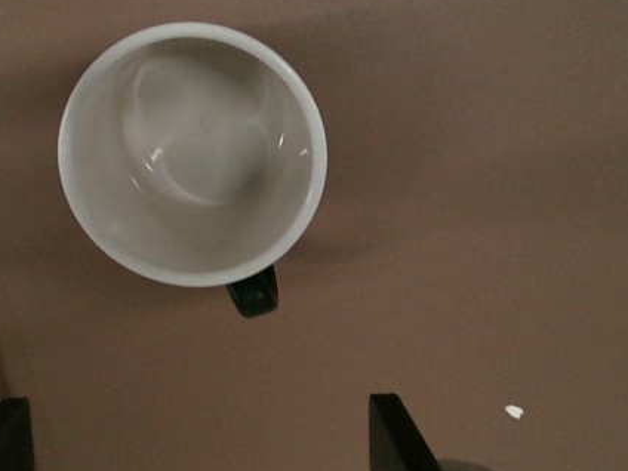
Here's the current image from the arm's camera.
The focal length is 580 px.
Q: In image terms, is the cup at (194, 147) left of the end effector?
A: yes
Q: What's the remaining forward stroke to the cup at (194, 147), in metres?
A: 0.131 m
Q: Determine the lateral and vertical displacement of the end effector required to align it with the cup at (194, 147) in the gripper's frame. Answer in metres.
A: left 0.010 m and up 0.069 m
